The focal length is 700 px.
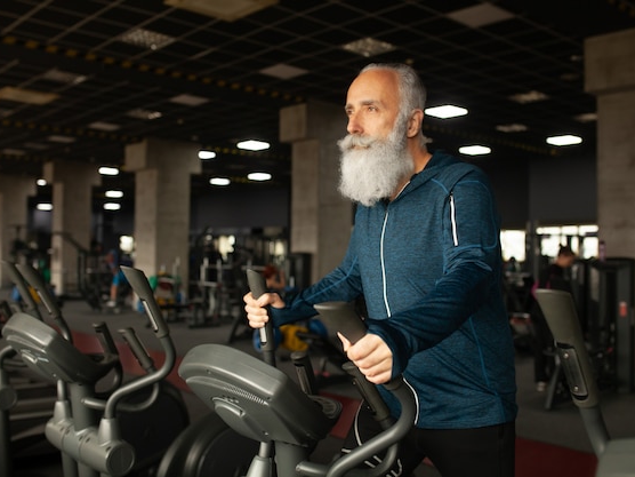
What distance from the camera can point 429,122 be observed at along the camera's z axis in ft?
39.7

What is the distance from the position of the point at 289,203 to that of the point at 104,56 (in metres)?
14.8

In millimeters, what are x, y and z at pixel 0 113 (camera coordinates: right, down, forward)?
(-5585, -2194, 12167)

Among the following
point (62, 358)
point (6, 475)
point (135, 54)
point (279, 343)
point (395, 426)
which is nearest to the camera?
point (395, 426)

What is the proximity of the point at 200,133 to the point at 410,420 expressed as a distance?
13015 mm

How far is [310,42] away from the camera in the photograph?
7941 mm

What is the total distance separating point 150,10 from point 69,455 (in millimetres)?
5432

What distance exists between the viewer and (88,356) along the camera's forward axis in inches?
102

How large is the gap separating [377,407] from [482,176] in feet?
1.86

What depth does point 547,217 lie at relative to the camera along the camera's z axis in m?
15.2

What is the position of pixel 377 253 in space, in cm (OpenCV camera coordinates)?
(14, 4, 168)

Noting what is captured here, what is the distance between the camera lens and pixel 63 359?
7.54 feet

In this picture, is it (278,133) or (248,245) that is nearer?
(278,133)

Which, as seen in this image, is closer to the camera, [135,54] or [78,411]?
[78,411]

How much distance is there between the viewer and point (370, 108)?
1.59 meters

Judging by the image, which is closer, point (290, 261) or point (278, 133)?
point (290, 261)

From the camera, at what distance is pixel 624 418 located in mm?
5344

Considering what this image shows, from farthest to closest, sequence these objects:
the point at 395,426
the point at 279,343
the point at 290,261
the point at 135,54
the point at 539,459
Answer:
the point at 290,261 → the point at 135,54 → the point at 279,343 → the point at 539,459 → the point at 395,426

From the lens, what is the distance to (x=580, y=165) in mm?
14923

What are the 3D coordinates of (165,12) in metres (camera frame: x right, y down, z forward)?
(-1.55, -2.29, 7.03)

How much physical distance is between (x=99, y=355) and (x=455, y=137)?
11.4 meters

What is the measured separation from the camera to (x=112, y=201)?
30.9 meters

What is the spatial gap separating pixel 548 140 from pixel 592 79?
247 inches
